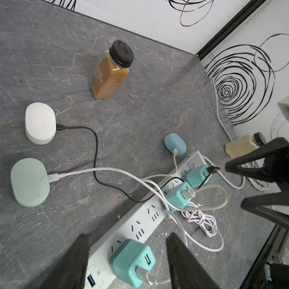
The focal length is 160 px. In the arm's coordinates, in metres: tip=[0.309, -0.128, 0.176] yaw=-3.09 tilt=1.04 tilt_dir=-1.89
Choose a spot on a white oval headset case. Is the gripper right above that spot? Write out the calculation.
White oval headset case: pixel (40, 122)
Going straight down, the gripper lands at: (62, 235)
Gap right in the picture ≈ -0.061 m
Gap up in the picture ≈ 0.137 m
Picture right, in the arm's axes = (cos(yaw), sin(yaw)) = (cos(-3.09), sin(-3.09)) = (-0.999, -0.052)
Picture up, in the arm's axes = (-sin(yaw), cos(yaw)) = (0.052, -0.999)
Move = gap right · picture right + gap up · picture up = -0.061 · (-0.999, -0.052) + 0.137 · (0.052, -0.999) = (0.068, -0.134) m
Goal = tip + move = (0.309, -0.128) + (0.068, -0.134) = (0.377, -0.262) m
Distance to move = √(0.068² + (-0.134)²) = 0.150 m
Lined up (within 0.02 m)? 0.150 ≥ 0.02, so no
